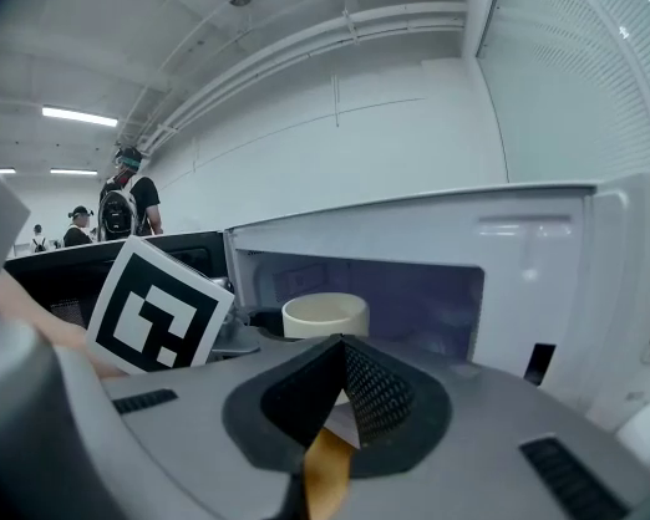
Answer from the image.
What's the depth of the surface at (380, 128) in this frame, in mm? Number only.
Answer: 1514
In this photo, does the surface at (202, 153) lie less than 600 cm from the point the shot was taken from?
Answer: yes
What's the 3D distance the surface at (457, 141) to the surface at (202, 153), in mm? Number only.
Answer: 3441
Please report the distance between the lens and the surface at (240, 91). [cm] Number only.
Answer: 174.2
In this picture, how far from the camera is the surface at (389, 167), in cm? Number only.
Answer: 154.9
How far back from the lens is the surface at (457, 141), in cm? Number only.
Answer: 122.3
